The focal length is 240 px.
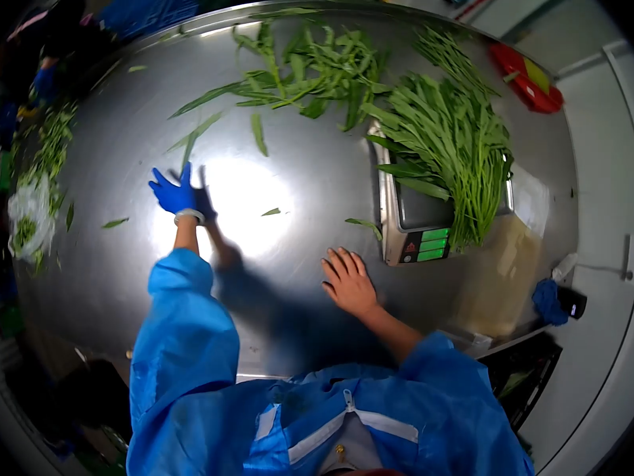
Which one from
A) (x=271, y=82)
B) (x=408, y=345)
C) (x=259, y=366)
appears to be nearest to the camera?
(x=408, y=345)

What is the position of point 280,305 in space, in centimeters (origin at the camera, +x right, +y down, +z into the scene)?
(-8.7, 16.3, 57.0)

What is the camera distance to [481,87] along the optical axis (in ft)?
1.701

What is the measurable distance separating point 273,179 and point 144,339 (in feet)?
1.380

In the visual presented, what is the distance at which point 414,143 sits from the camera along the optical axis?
0.391 m

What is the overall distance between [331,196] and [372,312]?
27.5 cm

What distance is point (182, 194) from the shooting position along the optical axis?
1.519 ft

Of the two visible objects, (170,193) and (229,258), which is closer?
(170,193)

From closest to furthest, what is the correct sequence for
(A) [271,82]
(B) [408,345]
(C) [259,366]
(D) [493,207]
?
(D) [493,207], (B) [408,345], (A) [271,82], (C) [259,366]

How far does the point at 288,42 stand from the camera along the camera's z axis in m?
0.479

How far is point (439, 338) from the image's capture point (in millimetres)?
383

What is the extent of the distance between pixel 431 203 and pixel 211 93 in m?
0.577

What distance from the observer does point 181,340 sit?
0.287 metres

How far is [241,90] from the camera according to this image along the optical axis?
1.630 ft

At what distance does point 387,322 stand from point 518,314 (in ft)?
1.825

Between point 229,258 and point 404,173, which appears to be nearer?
point 404,173

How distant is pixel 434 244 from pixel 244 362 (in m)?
0.565

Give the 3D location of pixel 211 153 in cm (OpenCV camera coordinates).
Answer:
(-25.6, -20.8, 52.9)

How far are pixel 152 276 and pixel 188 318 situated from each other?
0.381 feet

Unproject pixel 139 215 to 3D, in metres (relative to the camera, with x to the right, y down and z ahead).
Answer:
(-0.472, -0.062, 0.519)

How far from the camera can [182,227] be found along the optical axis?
1.451 feet

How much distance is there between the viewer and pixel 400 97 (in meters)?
0.398
